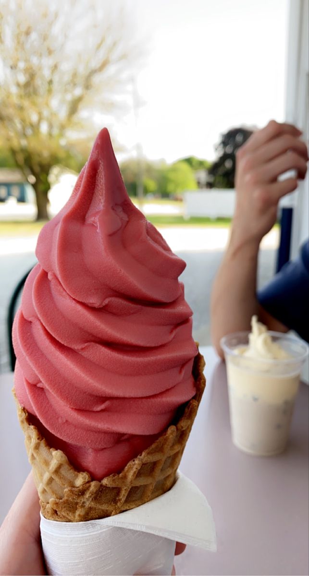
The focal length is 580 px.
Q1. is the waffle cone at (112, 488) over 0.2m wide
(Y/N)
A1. N

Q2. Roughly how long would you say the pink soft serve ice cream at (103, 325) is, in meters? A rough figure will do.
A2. Probably 0.16m.

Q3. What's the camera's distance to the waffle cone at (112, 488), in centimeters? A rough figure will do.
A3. The camera is 26cm from the waffle cone at (112, 488).

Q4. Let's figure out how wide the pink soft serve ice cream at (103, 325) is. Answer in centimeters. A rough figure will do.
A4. Just about 8cm.

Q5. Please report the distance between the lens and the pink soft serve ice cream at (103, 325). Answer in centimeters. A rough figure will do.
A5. Depth: 26cm.

